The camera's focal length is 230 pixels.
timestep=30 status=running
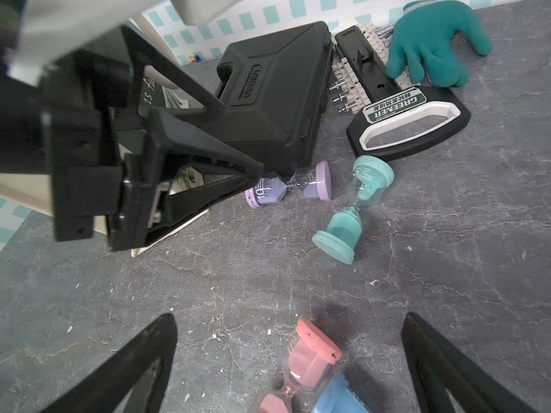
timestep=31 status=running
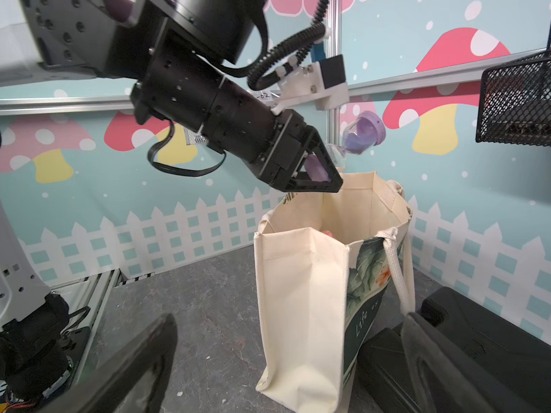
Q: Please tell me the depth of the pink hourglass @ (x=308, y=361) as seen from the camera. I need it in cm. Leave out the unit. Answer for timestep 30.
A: 18.6
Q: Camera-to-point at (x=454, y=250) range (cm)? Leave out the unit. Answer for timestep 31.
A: 51.5
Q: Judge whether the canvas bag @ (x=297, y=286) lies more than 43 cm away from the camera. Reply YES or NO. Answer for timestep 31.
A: NO
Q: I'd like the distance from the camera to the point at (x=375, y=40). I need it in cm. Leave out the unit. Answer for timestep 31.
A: 60.4
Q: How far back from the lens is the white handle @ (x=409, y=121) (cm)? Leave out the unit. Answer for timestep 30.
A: 26.8
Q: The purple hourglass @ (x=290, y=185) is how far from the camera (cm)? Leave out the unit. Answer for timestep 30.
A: 30.9
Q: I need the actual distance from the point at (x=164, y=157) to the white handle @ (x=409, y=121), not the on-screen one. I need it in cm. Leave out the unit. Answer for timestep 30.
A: 27.5
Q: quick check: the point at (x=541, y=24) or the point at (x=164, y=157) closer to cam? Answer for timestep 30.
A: point at (x=164, y=157)
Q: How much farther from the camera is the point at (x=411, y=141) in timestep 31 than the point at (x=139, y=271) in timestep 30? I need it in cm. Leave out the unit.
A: 21.9
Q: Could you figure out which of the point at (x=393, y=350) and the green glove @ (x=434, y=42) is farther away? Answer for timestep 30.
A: green glove @ (x=434, y=42)
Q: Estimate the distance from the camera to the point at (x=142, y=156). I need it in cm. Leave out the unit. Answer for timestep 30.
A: 11.0
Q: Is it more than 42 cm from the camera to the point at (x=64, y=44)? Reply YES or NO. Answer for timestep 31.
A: NO
